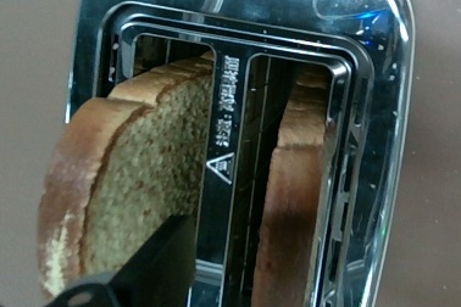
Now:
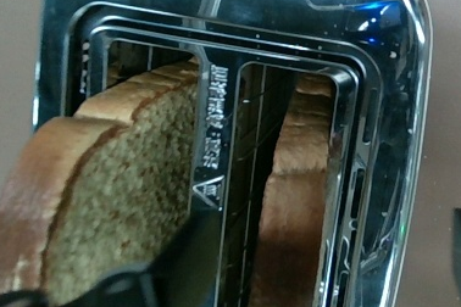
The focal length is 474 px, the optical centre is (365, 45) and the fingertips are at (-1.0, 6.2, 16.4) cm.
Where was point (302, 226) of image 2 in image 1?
[303, 187]
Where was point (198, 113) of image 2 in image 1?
[212, 98]
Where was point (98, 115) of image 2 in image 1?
[127, 97]
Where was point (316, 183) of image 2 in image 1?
[314, 154]
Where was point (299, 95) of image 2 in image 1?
[299, 87]
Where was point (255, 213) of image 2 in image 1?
[259, 192]
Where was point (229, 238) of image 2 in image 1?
[236, 212]
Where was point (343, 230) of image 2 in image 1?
[337, 202]
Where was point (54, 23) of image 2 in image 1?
[89, 20]
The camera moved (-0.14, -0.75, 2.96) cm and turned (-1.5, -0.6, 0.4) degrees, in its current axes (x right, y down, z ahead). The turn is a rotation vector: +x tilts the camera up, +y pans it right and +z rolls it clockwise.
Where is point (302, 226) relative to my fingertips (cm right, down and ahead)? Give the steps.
Same point in image 1: (303, 187)
Lens distortion: small
Without the rotation = (303, 187) rotated by (1.5, 0.6, -0.4) degrees = (309, 174)
Disparity in y = 174 - 226 = -52 px
Pixels from centre = 174 - 45 = 129 px
Depth = (focal length * move down - pixels from centre * move ahead) / disparity = (474 * (-0.75) - 129 * 2.96) / (-52) = (-355.5 - 381.84) / (-52) = -737.34 / (-52) = 14.2 cm
Right of the camera = (x - centre x) * depth / focal length = (302 - 365) * 14.2 / 474 = -1.9 cm
Down from the camera = (y - centre y) * depth / focal length = (226 - 45) * 14.2 / 474 = 5.4 cm
From the fingertips = (right, down, depth) - fingertips = (-1.9, 5.4, 14.2) - (-1.0, 6.2, 16.4) = (-0.9, -0.8, -2.2) cm
Between the fingers? yes
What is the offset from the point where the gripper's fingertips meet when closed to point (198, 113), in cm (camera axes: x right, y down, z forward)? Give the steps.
Same point in image 1: (212, 98)
Lens distortion: small
Without the rotation = (212, 98) rotated by (1.5, 0.6, -0.4) degrees = (218, 86)
Disparity in y = 86 - 113 = -27 px
Pixels from centre = 86 - 45 = 41 px
Depth = (focal length * move down - pixels from centre * move ahead) / disparity = (474 * (-0.75) - 41 * 2.96) / (-27) = (-355.5 - 121.36) / (-27) = -476.86 / (-27) = 17.7 cm
Right of the camera = (x - centre x) * depth / focal length = (198 - 365) * 17.7 / 474 = -6.2 cm
Down from the camera = (y - centre y) * depth / focal length = (113 - 45) * 17.7 / 474 = 2.5 cm
From the fingertips = (right, down, depth) - fingertips = (-6.2, 2.5, 17.7) - (-1.0, 6.2, 16.4) = (-5.2, -3.7, 1.3) cm
Between the fingers? no
